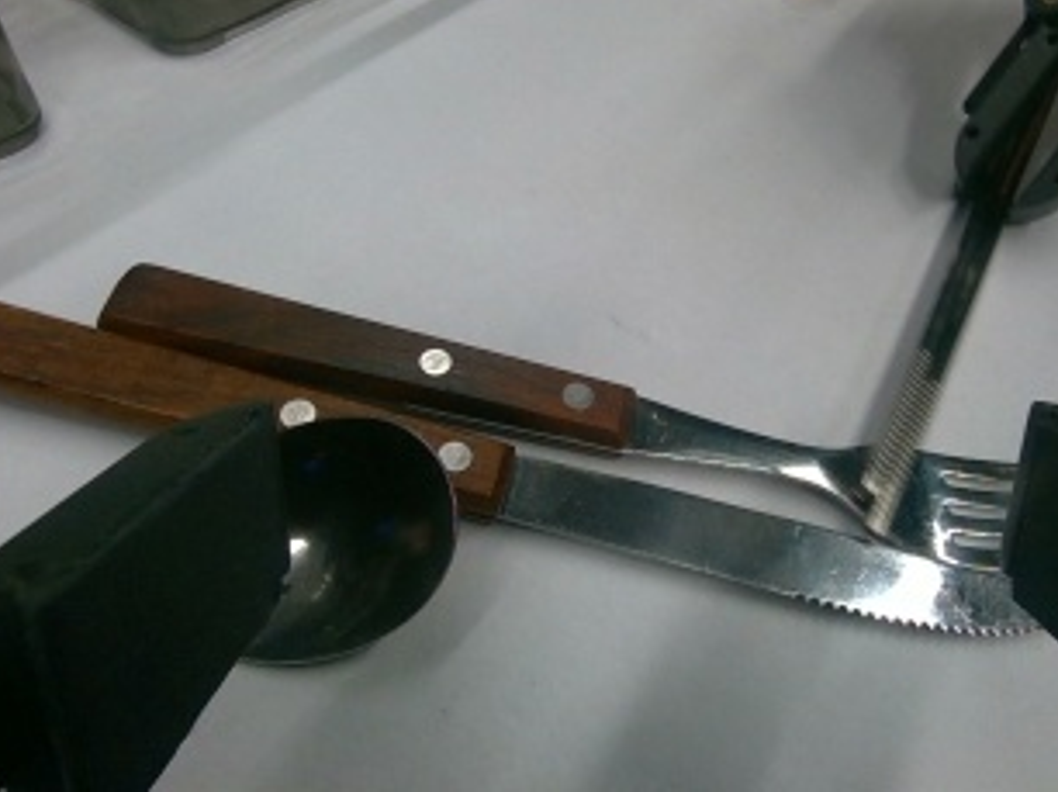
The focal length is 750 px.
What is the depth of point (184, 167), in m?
0.168
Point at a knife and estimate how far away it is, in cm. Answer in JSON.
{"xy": [5, 351], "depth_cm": 12.4}
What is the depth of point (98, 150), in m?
0.168
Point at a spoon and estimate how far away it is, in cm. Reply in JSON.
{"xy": [368, 489], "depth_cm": 11.5}
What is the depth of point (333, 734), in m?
0.109
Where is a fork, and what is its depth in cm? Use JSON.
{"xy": [326, 351], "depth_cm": 13.5}
